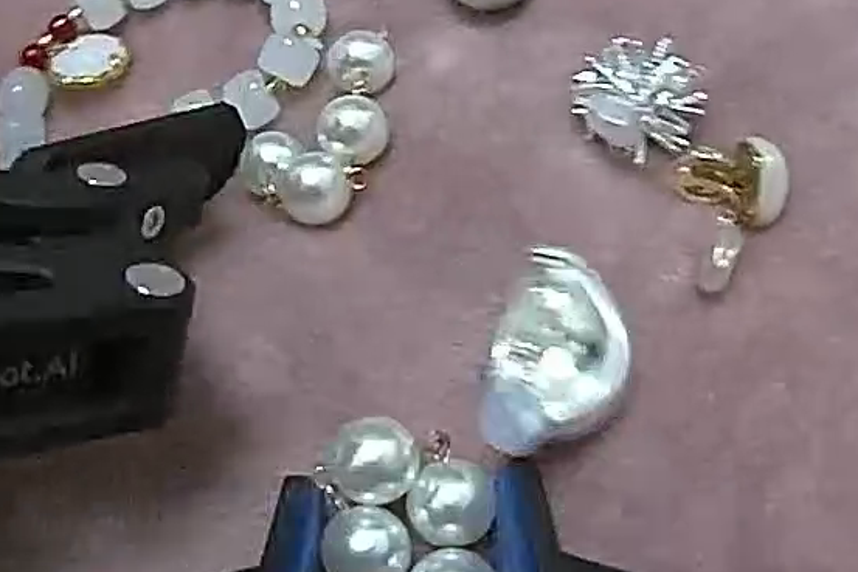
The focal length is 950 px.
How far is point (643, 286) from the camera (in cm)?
12.3
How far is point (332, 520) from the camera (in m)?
0.109
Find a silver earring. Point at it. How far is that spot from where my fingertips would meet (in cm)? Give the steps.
Where the fingertips would meet: pixel (420, 518), depth ≈ 12.9 cm
Silver earring: pixel (557, 355), depth ≈ 11.7 cm
Forward = object depth − fingertip depth = 11.7 − 12.9 = -1.2 cm
Right of the fingertips ≈ 1.7 cm
Down from the fingertips ≈ -2.4 cm
Distance = √(forward² + right² + down²) = √((-1.2)² + 1.7² + (-2.4)²) = 3.2 cm
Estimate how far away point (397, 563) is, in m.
0.106
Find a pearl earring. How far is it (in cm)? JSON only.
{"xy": [410, 526], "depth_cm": 11.1}
